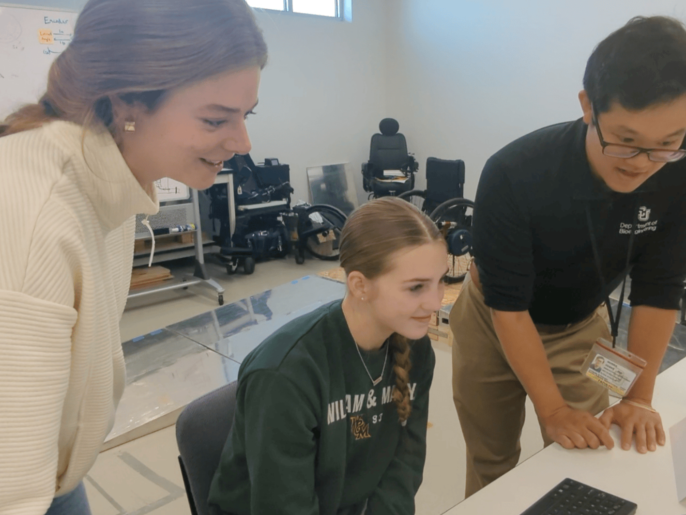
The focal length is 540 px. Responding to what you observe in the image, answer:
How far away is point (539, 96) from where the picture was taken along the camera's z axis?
5267 mm

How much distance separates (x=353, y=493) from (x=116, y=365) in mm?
511

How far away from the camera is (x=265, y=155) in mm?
5540

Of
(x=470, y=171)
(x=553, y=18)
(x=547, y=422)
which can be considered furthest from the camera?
(x=470, y=171)

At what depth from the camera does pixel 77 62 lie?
2.17 feet

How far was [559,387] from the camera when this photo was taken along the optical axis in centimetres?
132

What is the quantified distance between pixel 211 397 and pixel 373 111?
592 cm

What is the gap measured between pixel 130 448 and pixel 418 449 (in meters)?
1.49

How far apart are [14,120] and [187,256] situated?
4.14 metres

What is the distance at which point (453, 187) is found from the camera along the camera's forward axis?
4771mm

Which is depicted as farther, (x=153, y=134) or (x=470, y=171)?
(x=470, y=171)

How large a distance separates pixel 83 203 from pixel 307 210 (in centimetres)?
429

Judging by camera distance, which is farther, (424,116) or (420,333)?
(424,116)

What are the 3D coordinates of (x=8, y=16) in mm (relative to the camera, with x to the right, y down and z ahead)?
(-1880, -1354, 2994)

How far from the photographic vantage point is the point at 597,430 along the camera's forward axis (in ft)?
3.35

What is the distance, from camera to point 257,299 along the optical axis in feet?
12.4

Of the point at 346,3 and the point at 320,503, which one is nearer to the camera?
the point at 320,503

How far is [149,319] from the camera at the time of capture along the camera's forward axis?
3585 millimetres

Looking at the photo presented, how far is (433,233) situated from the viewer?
1048 millimetres

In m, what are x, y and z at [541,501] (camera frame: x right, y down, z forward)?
(0.31, 0.38, 0.84)

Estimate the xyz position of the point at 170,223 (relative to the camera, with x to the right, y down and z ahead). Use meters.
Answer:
(-1.35, -0.27, 4.20)

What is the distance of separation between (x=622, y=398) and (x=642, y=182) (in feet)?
1.47

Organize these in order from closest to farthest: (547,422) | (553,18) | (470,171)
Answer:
(547,422)
(553,18)
(470,171)
